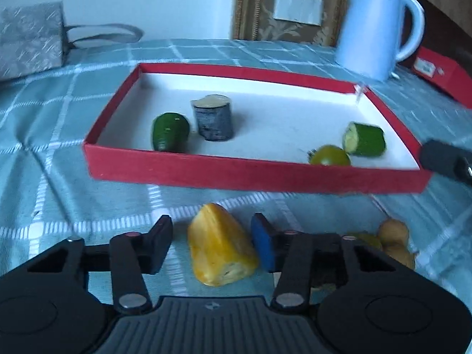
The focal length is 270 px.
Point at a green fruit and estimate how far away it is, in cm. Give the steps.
Location: (170, 133)
Endpoints: (152, 130), (189, 133)
Size in pixels = √((189 − 152)² + (133 − 130)²) = 37 px
Real size ≈ 3.0 cm
Distance from the camera = focal length × real size / size in pixels = 270 × 3.0 / 37 = 21.9 cm
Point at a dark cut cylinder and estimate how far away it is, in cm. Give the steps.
Location: (211, 110)
Endpoints: (210, 94), (214, 141)
Size in pixels = √((214 − 210)² + (141 − 94)²) = 47 px
Real size ≈ 4.4 cm
Distance from the camera = focal length × real size / size in pixels = 270 × 4.4 / 47 = 25.3 cm
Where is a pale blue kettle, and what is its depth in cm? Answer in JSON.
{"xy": [369, 48], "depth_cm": 49.7}
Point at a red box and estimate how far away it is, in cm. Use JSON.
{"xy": [110, 163], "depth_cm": 18.6}
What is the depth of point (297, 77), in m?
0.34
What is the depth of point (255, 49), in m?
0.56
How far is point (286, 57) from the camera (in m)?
0.53
